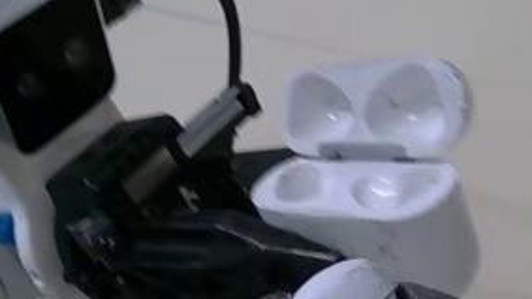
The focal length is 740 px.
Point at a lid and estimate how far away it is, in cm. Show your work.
Pixel: (405, 106)
Opposite edges: (375, 60), (379, 158)
Span in the image = sqrt((379 - 375)**2 + (158 - 60)**2) = 98 px
Real span ~ 2.1 cm
Depth = focal length * real span / span in the image = 740 * 2.1 / 98 = 15.9 cm
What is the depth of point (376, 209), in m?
0.144
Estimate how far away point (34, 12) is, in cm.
19.2
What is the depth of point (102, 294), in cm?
22.6
